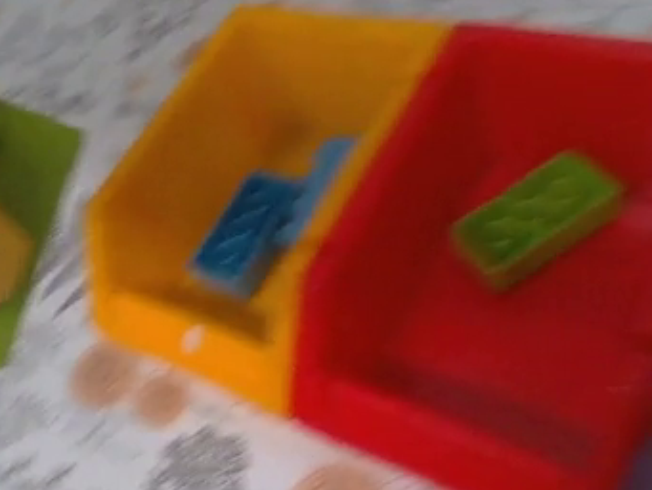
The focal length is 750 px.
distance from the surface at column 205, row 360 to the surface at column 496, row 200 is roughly fifteen centimetres
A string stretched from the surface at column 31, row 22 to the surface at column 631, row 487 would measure fifty-six centimetres.
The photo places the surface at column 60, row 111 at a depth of fifty-three centimetres.
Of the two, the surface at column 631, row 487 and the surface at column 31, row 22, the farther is the surface at column 31, row 22.
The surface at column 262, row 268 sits thirty-seven centimetres from the camera.
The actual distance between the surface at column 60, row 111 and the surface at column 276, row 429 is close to thirty-one centimetres.
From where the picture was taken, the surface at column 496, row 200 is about thirty-four centimetres away.
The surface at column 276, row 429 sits thirty-three centimetres from the camera.
